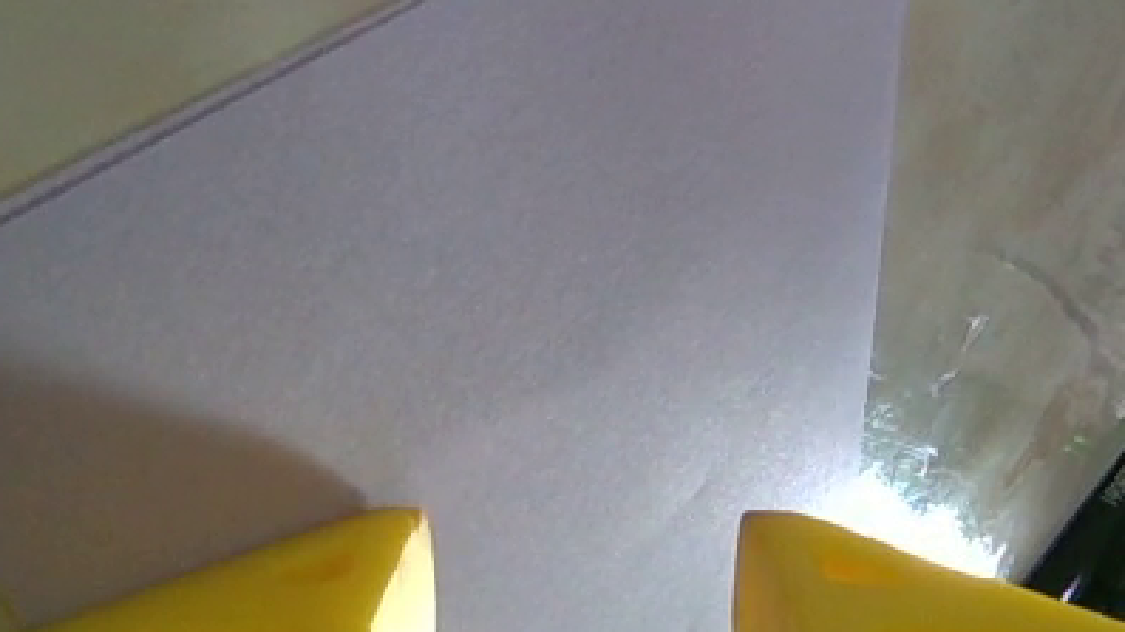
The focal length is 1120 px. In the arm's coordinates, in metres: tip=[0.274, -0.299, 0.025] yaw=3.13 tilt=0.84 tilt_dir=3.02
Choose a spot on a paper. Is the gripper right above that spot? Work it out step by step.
Paper: at (514, 267)
Spot straight below the gripper: (483, 489)
Gap right in the image ~ 0.005 m
Gap up in the image ~ 0.022 m
Image right, in the arm's axes = (cos(yaw), sin(yaw)) = (cos(3.13), sin(3.13)) = (-1.000, 0.012)
Image up, in the arm's axes = (-sin(yaw), cos(yaw)) = (-0.012, -1.000)
Move = gap right * image right + gap up * image up = 0.005 * (-1.000, 0.012) + 0.022 * (-0.012, -1.000) = (-0.005, -0.022) m
Goal = tip + move = (0.274, -0.299) + (-0.005, -0.022) = (0.269, -0.321) m
Length of the move = sqrt((-0.005)**2 + (-0.022)**2) = 0.023 m
Lined up (within 0.02 m)? 0.023 >= 0.02, so no
